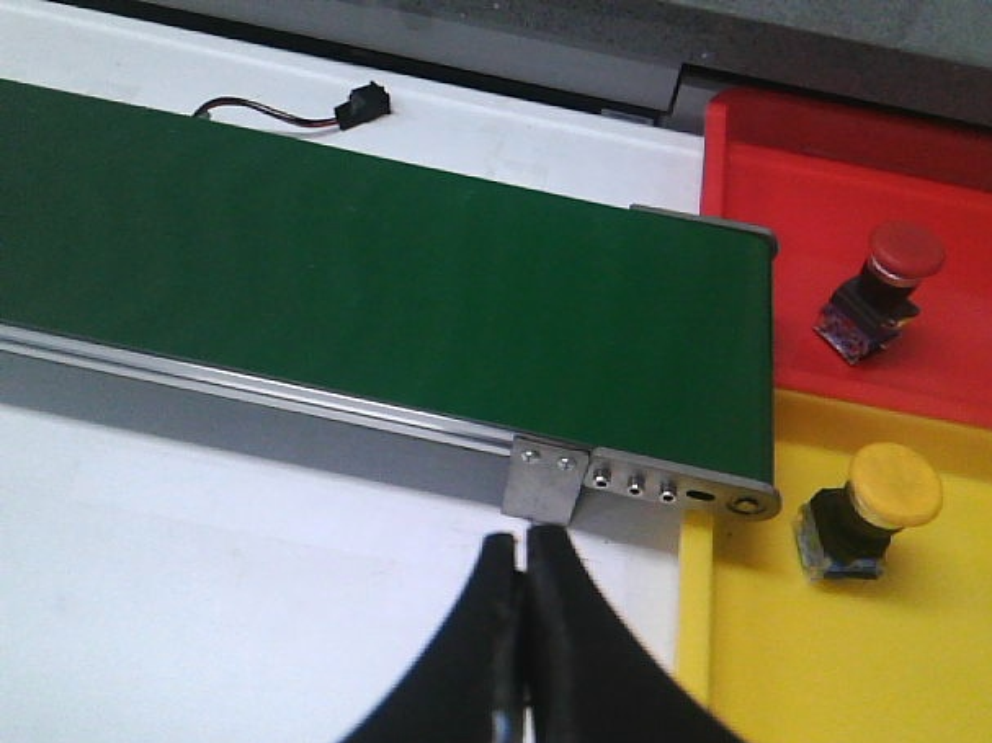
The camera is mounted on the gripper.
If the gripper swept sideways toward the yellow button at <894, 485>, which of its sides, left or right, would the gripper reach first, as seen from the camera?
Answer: left
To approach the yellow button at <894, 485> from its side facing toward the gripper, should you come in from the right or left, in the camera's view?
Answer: left
